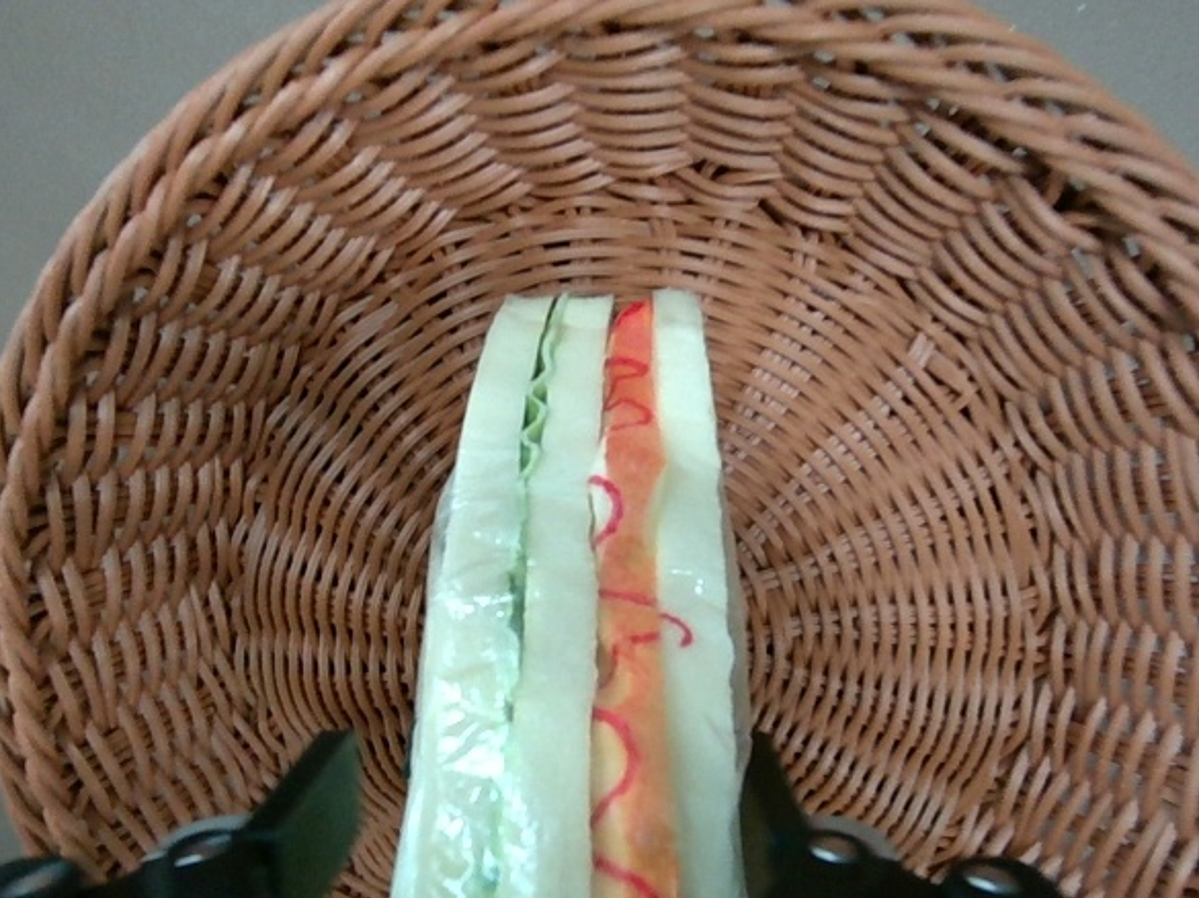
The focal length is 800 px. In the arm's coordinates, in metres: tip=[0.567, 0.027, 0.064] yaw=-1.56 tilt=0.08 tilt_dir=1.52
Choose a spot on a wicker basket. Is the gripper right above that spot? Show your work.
Wicker basket: at (982, 298)
Going straight down, the gripper lands at: (549, 757)
Offset right in the image ≈ 0.098 m
Offset up in the image ≈ 0.094 m
Image right, in the arm's axes = (cos(yaw), sin(yaw)) = (cos(-1.56), sin(-1.56)) = (0.011, -1.000)
Image up, in the arm's axes = (-sin(yaw), cos(yaw)) = (1.000, 0.011)
Move = offset right × image right + offset up × image up = 0.098 × (0.011, -1.000) + 0.094 × (1.000, 0.011) = (0.095, -0.097) m
Goal = tip + move = (0.567, 0.027) + (0.095, -0.097) = (0.662, -0.070) m
Length of the move = √(0.095² + (-0.097)²) = 0.136 m
Lined up (within 0.02 m)? 0.136 ≥ 0.02, so no
